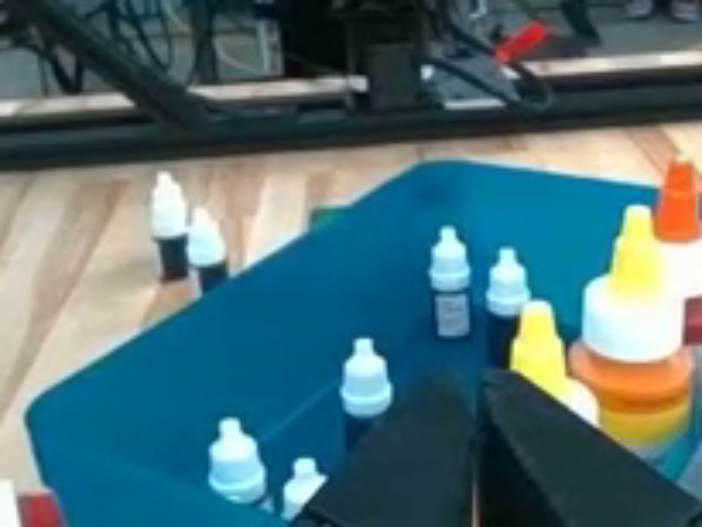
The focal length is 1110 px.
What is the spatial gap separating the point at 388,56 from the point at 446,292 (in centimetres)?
29.9

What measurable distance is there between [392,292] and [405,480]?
413mm

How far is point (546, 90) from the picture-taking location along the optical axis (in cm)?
76.4

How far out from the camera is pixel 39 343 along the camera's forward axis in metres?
0.53

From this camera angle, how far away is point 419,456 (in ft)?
0.28

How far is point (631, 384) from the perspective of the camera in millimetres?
275

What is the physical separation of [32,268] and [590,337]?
0.40m

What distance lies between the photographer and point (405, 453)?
0.09 metres

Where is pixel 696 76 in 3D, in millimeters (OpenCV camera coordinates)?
(248, -134, 796)

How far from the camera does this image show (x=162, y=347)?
0.38 metres

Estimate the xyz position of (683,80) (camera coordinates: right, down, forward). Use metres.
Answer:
(0.237, -0.131, 0.793)

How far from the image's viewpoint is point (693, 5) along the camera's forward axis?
371.1 cm

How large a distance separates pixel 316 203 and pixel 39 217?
16.8 cm

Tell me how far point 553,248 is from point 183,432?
18.2cm

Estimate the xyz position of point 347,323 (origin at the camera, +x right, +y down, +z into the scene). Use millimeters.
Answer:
(-1, 24, 469)

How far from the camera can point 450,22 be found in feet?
2.45

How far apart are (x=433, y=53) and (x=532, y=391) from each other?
68.2cm

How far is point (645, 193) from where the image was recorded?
44.9 centimetres
